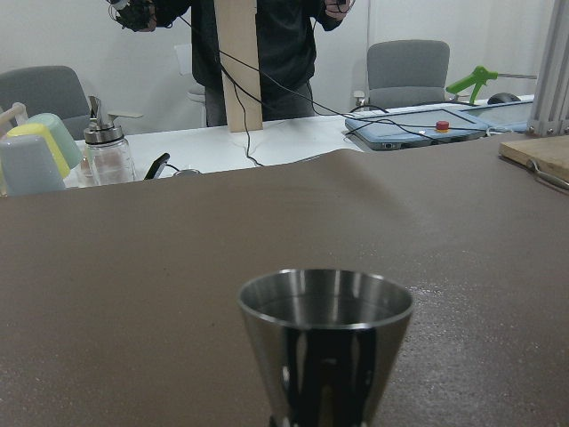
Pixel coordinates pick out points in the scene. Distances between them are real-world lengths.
[request] Can you measure the spot at pixel [93, 115] to the spot at pixel [266, 151]?
[reply] Approx. 48.2 centimetres.
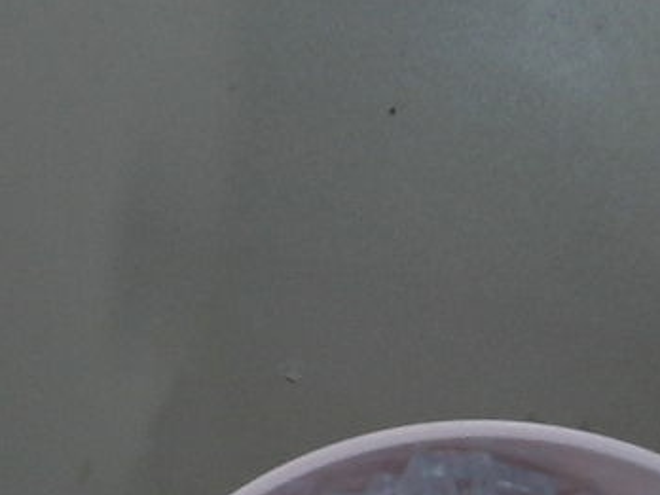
[request] Can you measure the spot at pixel [429, 86] to the spot at pixel [173, 171]?
[reply] Approx. 9.2 centimetres.
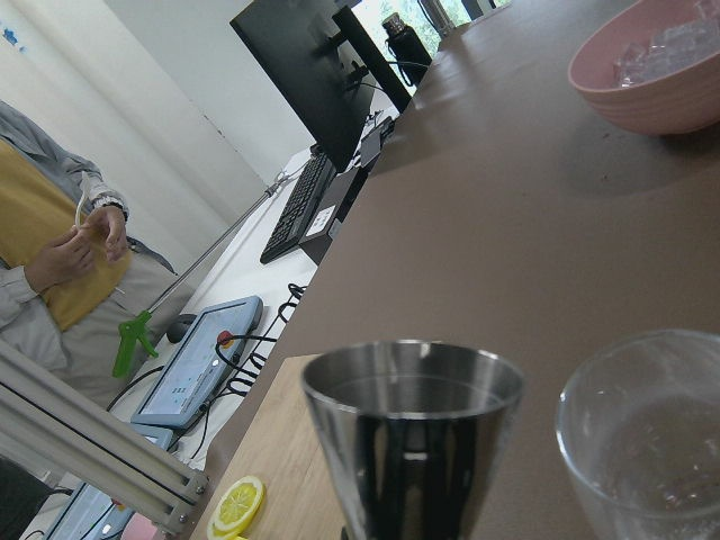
[request] Can you measure the spot at pixel [192, 412] to the spot at pixel [33, 413]?
[reply] Approx. 44.4 centimetres.
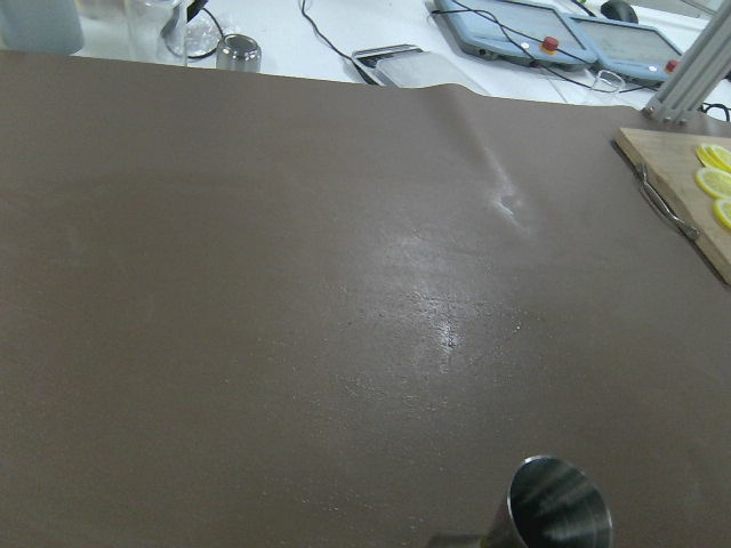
[request] Can you measure the spot at pixel [35, 50] to the spot at pixel [625, 228]?
[reply] Approx. 62.9 centimetres.
